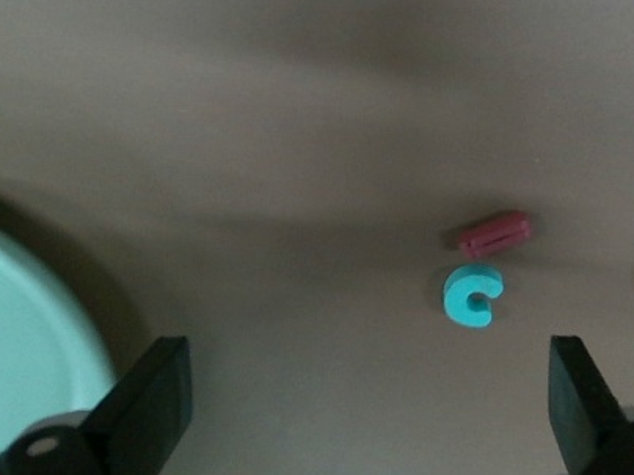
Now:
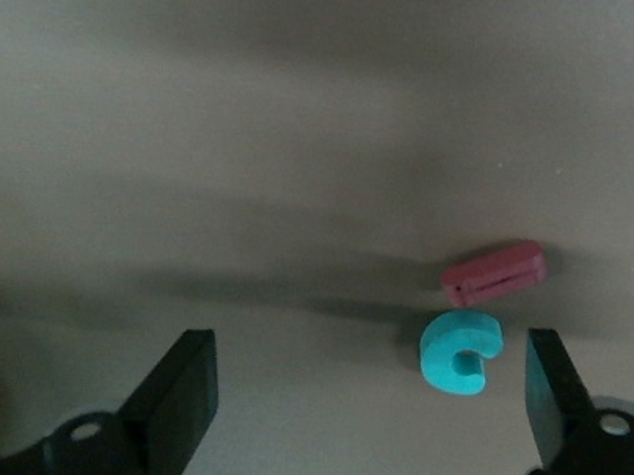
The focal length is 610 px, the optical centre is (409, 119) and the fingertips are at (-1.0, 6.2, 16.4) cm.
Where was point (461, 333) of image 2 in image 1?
[473, 279]
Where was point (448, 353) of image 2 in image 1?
[463, 294]
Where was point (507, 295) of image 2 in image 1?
[504, 249]
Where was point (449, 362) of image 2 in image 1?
[464, 302]
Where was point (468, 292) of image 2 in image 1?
[476, 247]
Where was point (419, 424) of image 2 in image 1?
[444, 351]
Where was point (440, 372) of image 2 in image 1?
[457, 309]
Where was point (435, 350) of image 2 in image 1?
[454, 292]
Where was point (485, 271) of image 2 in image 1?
[488, 232]
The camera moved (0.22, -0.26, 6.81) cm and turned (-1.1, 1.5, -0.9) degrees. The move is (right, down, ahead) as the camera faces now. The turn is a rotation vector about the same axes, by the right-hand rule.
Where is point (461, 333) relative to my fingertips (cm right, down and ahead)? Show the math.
In image 1: (473, 279)
Lens distortion: small
With the camera's turn undone = (473, 279) rotated by (1.1, -1.5, 0.9) degrees = (454, 267)
Parallax in y = 267 - 333 = -66 px
Pixels from centre = 267 - 119 = 148 px
Depth = (focal length × move down - pixels from centre × move ahead) / parallax = (610 × (-0.26) - 148 × 6.81) / (-66) = (-158.6 - 1007.88) / (-66) = -1166.48 / (-66) = 17.7 cm
Right of the camera = (x - centre x) × depth / focal length = (461 - 409) × 17.7 / 610 = 1.5 cm
Down from the camera = (y - centre y) × depth / focal length = (333 - 119) × 17.7 / 610 = 6.2 cm
From the fingertips = (right, down, depth) - fingertips = (1.5, 6.2, 17.7) - (-1.0, 6.2, 16.4) = (2.5, 0.0, 1.3) cm
If I closed now, would that point be between the fingertips? maybe
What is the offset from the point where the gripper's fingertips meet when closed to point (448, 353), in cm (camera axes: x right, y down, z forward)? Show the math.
In image 1: (463, 294)
Lens distortion: small
With the camera's turn undone = (463, 294) rotated by (1.1, -1.5, 0.9) degrees = (444, 282)
Parallax in y = 282 - 353 = -71 px
Pixels from centre = 282 - 119 = 163 px
Depth = (focal length × move down - pixels from centre × move ahead) / parallax = (610 × (-0.26) - 163 × 6.81) / (-71) = (-158.6 - 1110.03) / (-71) = -1268.63 / (-71) = 17.9 cm
Right of the camera = (x - centre x) × depth / focal length = (448 - 409) × 17.9 / 610 = 1.1 cm
Down from the camera = (y - centre y) × depth / focal length = (353 - 119) × 17.9 / 610 = 6.9 cm
From the fingertips = (right, down, depth) - fingertips = (1.1, 6.9, 17.9) - (-1.0, 6.2, 16.4) = (2.1, 0.7, 1.5) cm
If I closed now, would that point be between the fingertips? maybe
